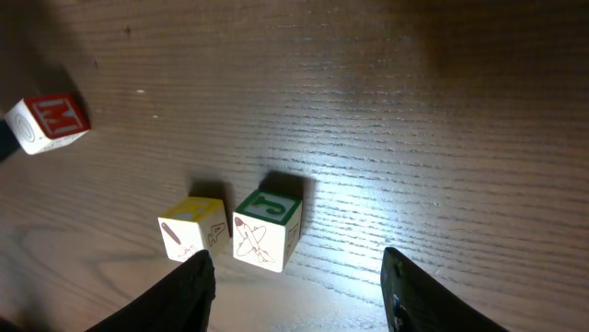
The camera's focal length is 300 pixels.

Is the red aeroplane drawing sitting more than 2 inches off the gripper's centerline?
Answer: No
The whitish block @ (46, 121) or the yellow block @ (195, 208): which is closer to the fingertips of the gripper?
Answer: The yellow block
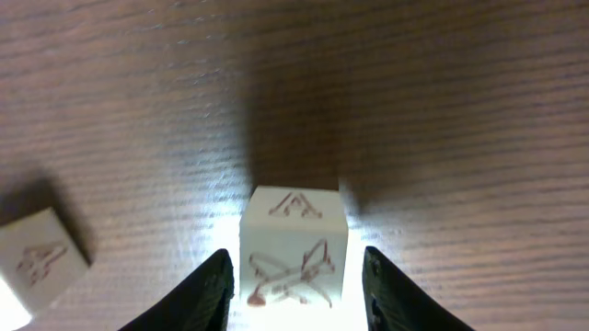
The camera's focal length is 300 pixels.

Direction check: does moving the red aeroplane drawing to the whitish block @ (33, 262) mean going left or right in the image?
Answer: Left
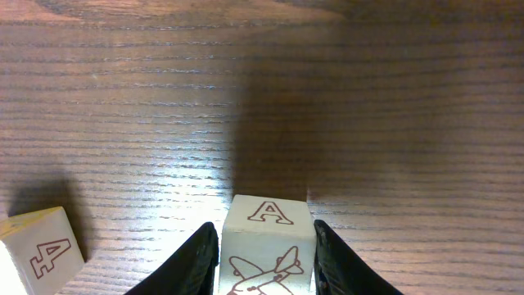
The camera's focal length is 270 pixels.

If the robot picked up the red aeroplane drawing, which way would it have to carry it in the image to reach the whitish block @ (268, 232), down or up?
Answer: Up
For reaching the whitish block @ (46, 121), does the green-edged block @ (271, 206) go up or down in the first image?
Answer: Up
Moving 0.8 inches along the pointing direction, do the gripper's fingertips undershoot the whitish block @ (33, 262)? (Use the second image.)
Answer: No
